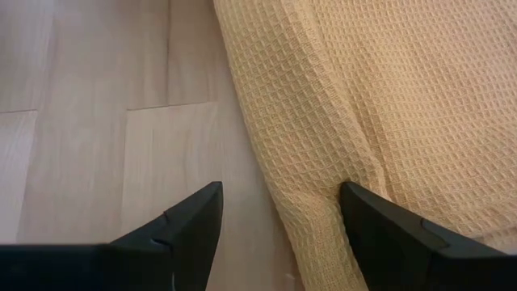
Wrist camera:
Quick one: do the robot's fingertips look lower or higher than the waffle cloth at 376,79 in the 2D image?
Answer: The robot's fingertips are lower in the 2D image.
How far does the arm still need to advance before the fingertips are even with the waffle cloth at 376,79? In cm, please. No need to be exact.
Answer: Around 3 cm forward.
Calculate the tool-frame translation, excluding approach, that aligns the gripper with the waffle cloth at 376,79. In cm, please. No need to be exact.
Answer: The gripper should go 4 cm right and 4 cm up.
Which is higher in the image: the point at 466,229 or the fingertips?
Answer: In the image, the fingertips appear higher than the point at 466,229.
